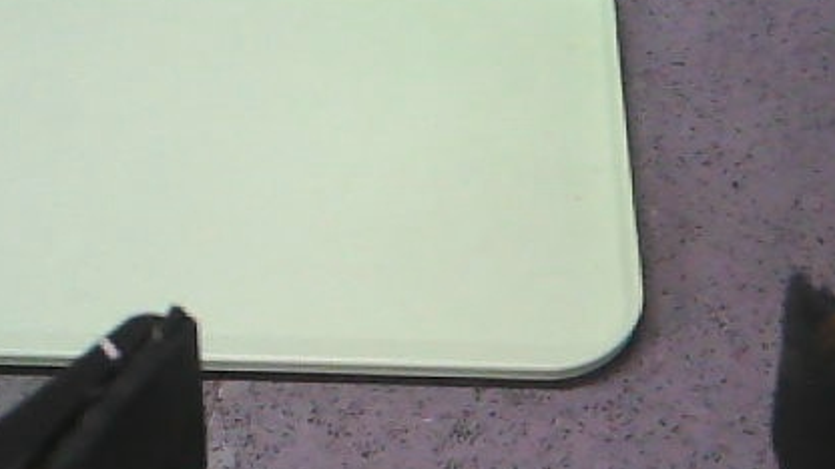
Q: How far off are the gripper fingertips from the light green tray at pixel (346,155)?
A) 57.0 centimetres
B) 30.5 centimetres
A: B
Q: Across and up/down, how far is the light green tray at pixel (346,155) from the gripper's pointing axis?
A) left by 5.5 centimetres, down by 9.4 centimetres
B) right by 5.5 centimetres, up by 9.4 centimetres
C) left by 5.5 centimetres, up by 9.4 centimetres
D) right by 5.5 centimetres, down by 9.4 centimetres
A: A
